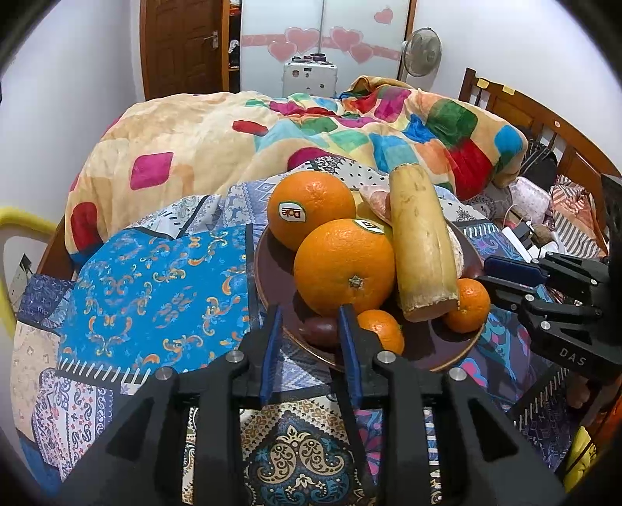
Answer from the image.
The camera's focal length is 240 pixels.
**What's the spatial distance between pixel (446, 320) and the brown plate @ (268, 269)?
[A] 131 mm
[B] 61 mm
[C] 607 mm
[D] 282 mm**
[A] 131 mm

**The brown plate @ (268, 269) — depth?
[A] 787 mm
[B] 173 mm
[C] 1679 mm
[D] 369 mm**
[B] 173 mm

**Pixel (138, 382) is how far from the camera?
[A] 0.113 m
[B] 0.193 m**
[A] 0.113 m

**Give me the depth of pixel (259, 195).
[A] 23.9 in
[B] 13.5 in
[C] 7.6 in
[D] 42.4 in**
[B] 13.5 in

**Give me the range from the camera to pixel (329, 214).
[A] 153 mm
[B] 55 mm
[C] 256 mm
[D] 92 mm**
[A] 153 mm

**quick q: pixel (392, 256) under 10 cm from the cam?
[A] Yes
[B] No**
[B] No

